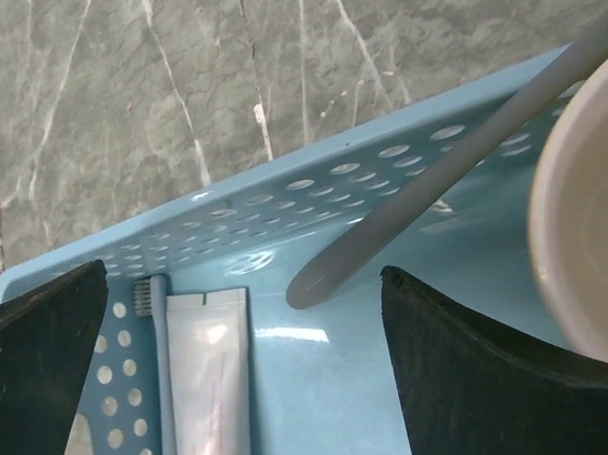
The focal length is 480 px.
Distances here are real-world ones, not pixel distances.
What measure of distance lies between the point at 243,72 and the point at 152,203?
88 millimetres

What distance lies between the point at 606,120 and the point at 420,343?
5.9 centimetres

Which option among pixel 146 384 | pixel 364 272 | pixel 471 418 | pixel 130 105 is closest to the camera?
pixel 471 418

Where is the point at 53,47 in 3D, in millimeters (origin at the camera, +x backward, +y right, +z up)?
(-306, -169, 122)

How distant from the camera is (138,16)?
0.274 meters

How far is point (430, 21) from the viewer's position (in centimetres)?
20.4

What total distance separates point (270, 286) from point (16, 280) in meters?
0.110

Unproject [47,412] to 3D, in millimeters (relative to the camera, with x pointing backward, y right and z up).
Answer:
(-105, -58, -42)

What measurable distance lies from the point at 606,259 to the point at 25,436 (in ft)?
0.595

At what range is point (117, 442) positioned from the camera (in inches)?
8.82

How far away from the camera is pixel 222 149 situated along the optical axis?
24.6 centimetres

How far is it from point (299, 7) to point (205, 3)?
0.059m

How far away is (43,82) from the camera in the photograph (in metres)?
0.309

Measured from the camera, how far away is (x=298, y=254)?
0.223 metres

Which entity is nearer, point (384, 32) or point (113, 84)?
point (384, 32)

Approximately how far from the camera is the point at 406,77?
0.682ft

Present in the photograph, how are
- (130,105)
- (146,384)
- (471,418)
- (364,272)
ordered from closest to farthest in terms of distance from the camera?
(471,418) < (364,272) < (146,384) < (130,105)

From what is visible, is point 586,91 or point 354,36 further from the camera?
point 354,36

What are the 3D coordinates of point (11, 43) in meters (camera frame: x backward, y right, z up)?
(-0.326, -0.212, 0.133)

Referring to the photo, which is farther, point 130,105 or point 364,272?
point 130,105

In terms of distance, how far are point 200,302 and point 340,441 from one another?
0.299 ft

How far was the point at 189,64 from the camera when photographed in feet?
0.843

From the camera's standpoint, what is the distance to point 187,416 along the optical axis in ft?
0.742
